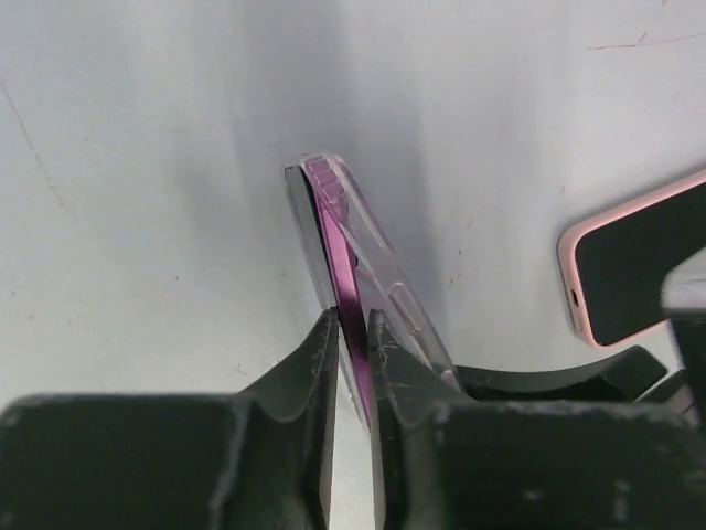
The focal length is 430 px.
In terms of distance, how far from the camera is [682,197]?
0.733 ft

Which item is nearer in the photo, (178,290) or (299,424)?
(299,424)

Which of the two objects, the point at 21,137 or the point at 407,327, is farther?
the point at 21,137

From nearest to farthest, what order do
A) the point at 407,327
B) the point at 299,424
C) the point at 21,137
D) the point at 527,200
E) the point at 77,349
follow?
the point at 299,424
the point at 407,327
the point at 21,137
the point at 77,349
the point at 527,200

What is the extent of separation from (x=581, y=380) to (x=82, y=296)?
0.202 metres

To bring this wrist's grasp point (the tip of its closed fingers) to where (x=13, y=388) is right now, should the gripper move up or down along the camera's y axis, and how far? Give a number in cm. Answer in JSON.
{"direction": "down", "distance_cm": 3.6}

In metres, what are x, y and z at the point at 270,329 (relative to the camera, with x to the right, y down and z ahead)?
(-0.042, 0.030, 0.209)

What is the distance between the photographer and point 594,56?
20.6cm

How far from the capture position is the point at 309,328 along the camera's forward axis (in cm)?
21.3

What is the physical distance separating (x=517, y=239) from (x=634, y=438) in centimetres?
20.3

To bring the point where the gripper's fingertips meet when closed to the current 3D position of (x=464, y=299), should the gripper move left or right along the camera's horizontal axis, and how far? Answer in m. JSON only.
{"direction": "right", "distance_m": 0.059}

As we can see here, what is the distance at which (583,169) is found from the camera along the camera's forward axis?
221 millimetres

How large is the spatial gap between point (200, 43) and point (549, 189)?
17.6 cm

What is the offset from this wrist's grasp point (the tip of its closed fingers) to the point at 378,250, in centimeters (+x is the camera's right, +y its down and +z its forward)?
(0.9, -2.4, -1.2)

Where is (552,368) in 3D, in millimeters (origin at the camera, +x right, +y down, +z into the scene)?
(113, 58, 248)

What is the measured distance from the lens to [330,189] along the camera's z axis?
0.489ft

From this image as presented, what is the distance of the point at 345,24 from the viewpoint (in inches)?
7.16

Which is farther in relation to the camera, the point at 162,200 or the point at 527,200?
the point at 527,200

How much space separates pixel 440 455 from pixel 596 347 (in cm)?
24.1

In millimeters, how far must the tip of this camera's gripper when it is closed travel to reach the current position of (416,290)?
77

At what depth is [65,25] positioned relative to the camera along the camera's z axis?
0.533 feet

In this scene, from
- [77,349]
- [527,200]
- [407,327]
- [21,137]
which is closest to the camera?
[407,327]

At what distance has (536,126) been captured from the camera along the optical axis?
21.0 cm

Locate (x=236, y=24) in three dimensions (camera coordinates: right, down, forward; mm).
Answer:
(-49, -99, 174)

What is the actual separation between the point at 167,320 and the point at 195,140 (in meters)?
0.082

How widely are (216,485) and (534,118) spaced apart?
218 millimetres

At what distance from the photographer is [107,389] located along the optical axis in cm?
20.1
